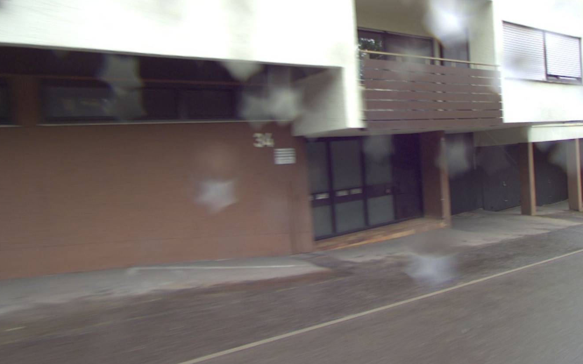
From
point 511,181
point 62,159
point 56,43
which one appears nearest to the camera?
point 56,43

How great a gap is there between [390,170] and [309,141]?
255cm

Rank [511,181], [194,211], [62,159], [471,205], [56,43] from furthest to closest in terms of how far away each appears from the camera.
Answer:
[511,181], [471,205], [194,211], [62,159], [56,43]

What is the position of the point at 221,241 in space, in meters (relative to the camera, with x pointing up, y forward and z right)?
(-1.00, 7.76, -1.21)

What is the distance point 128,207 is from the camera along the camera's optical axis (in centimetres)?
702

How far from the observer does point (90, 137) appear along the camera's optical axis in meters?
6.73

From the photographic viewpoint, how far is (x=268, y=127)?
27.2 feet

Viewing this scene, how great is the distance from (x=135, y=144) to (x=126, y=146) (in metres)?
0.15

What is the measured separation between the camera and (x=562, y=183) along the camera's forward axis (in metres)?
18.0

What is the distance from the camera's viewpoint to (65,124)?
21.6ft

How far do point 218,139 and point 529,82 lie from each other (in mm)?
7463

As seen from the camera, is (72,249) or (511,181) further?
(511,181)

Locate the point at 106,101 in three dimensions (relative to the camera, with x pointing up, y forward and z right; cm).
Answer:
(119, 694, -281)

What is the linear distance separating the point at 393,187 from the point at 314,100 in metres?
4.01

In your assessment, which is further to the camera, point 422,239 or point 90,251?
point 422,239

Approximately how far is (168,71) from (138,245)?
2.67 meters

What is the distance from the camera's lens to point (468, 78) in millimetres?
8471

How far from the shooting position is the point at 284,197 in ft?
27.7

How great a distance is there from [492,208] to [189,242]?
11925 millimetres

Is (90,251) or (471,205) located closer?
(90,251)

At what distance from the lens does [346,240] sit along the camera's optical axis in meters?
9.24

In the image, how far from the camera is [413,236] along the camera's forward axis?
981 cm

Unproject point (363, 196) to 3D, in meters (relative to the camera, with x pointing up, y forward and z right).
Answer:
(-0.35, 10.27, 1.72)
